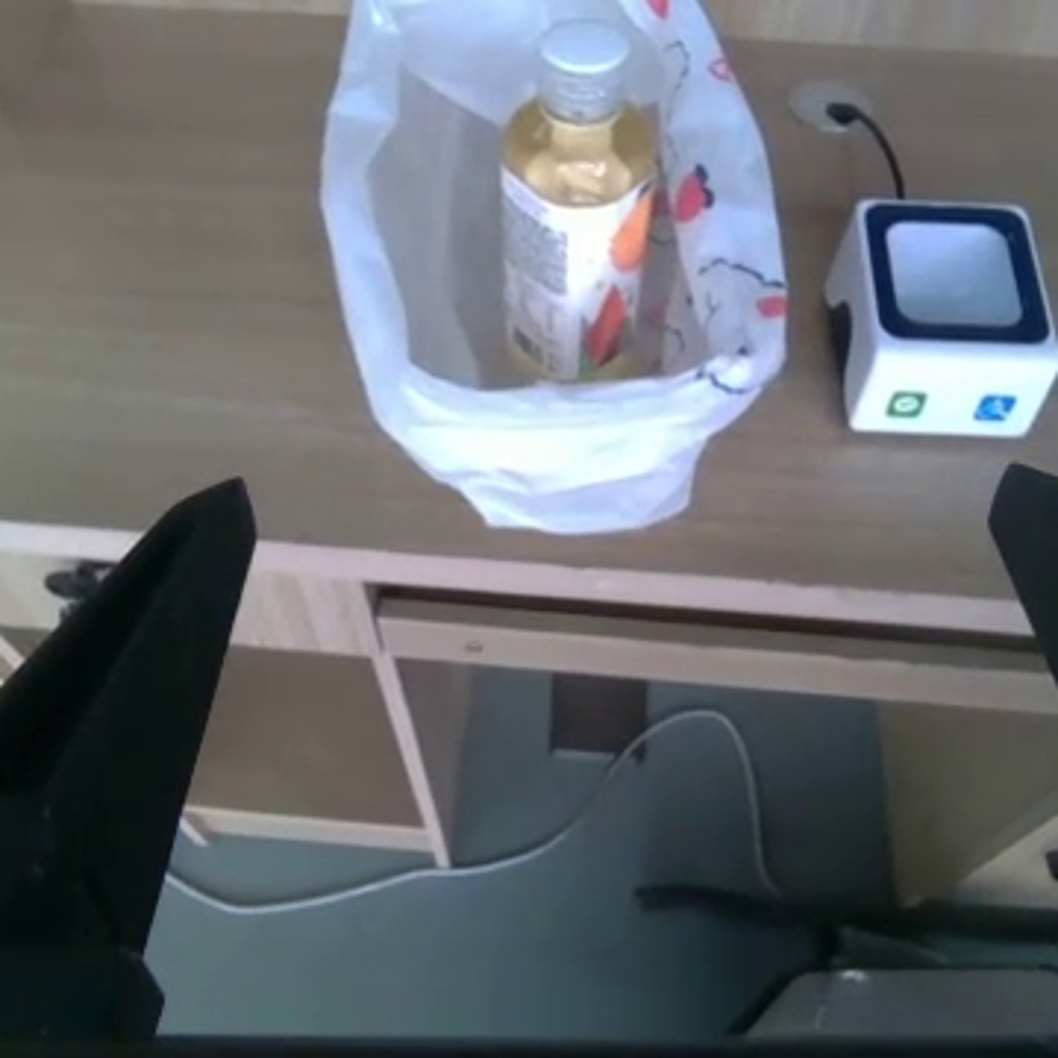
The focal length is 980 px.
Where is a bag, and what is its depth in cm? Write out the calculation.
Position in the image: (565, 456)
Edge pixels: (336, 267), (783, 267)
Span in pixels = 783 - 336 = 447 px
Physical span ≈ 18.6 cm
Depth = focal length × physical span / span in pixels = 980 × 18.6 / 447 = 40.8 cm
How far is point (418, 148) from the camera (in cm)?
50.9
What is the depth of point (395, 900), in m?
1.019
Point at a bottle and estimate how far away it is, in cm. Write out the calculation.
Position in the image: (577, 136)
Edge pixels: (504, 201), (650, 201)
Span in pixels = 650 - 504 = 146 px
Physical span ≈ 6.4 cm
Depth = focal length × physical span / span in pixels = 980 × 6.4 / 146 = 43.0 cm
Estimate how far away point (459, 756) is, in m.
1.008
